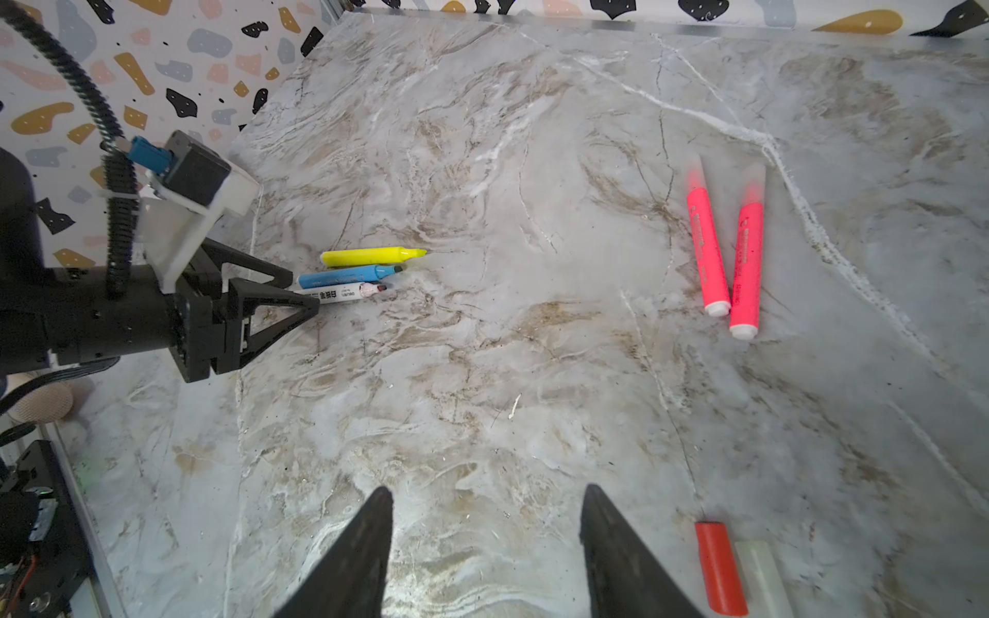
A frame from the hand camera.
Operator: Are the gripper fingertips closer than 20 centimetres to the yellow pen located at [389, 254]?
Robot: no
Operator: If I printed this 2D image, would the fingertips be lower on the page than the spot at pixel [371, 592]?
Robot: no
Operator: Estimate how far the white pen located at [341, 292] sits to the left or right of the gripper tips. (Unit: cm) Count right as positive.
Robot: -14.5
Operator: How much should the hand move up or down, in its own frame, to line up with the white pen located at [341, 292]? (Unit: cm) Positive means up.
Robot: -5.2
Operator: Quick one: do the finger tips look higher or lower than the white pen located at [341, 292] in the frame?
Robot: lower
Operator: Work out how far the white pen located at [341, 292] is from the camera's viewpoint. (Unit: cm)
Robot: 33.9
